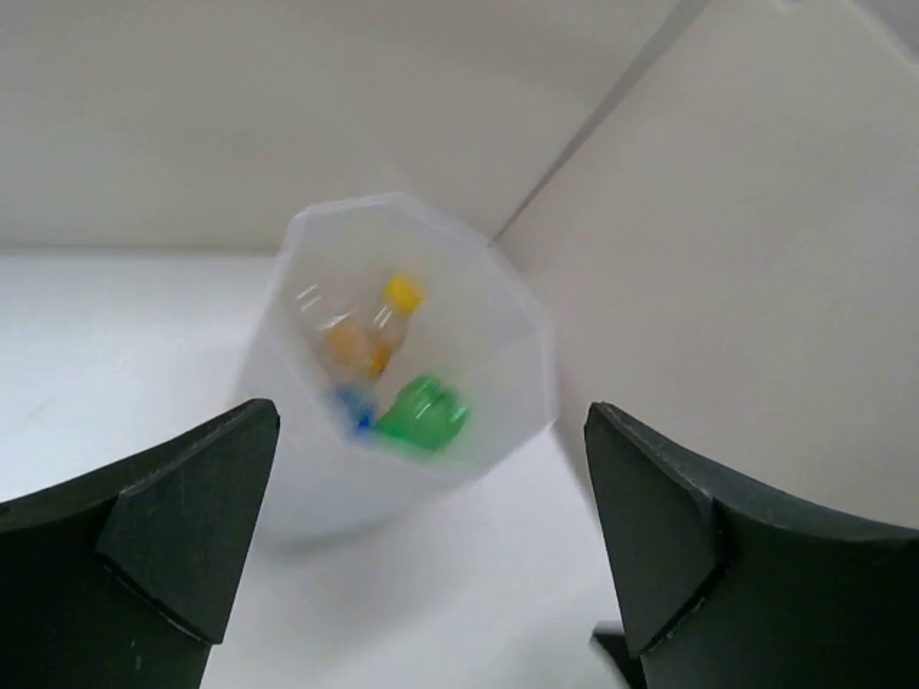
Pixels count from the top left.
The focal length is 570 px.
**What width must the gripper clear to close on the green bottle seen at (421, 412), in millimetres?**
It measures about 60 mm.

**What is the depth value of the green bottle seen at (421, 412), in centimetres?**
49.4 cm, roughly.

